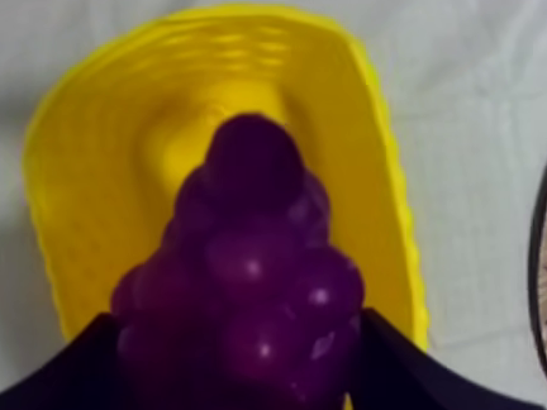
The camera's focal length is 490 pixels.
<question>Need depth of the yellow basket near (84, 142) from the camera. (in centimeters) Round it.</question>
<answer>27 centimetres</answer>
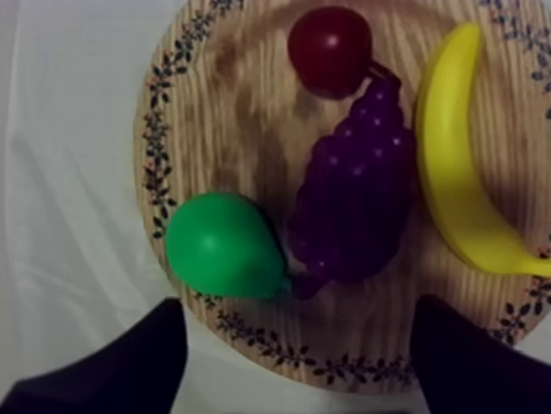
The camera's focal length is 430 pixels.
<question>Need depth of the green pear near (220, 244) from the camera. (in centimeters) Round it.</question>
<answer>25 centimetres</answer>
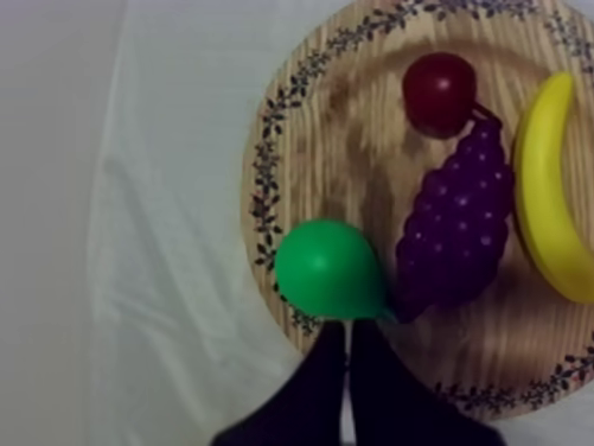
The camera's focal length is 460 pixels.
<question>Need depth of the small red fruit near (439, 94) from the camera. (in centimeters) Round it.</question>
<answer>27 centimetres</answer>
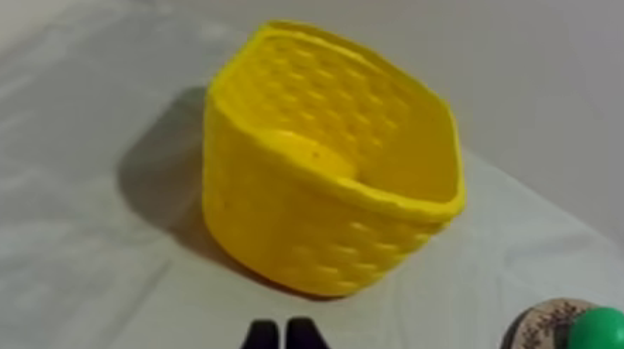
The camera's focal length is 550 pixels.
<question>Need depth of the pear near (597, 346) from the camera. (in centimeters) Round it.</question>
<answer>41 centimetres</answer>
